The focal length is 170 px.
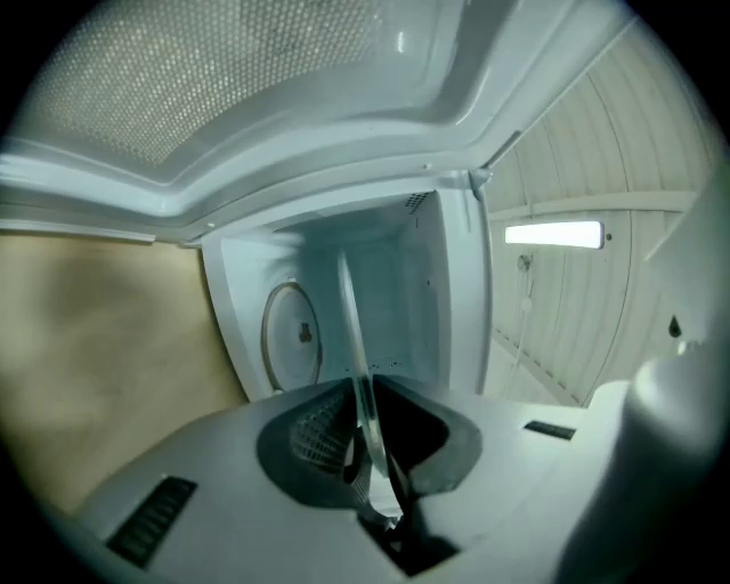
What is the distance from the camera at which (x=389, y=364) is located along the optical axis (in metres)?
0.39

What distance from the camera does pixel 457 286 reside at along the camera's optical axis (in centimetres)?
11.5

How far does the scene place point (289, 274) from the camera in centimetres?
24.1

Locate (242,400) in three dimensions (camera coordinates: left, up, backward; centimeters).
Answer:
(14.4, -12.9, -15.7)

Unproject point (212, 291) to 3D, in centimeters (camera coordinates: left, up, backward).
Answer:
(14.2, 0.0, -13.0)

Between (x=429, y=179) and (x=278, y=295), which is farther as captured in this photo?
(x=278, y=295)

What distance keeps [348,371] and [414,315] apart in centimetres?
19.1

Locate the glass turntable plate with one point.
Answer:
(353, 331)

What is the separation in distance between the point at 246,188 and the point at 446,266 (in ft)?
0.45

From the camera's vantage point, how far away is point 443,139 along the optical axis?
6.2 cm

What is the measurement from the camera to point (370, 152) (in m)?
0.07

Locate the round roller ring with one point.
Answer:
[290, 337]

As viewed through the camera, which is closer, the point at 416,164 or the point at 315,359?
the point at 416,164

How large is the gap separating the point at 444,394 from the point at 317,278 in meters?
0.31

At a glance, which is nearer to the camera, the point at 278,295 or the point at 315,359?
the point at 278,295

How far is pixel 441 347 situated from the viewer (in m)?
0.14

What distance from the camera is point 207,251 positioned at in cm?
12.2

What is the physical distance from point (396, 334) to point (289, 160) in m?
0.39

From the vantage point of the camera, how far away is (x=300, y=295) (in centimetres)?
27.1
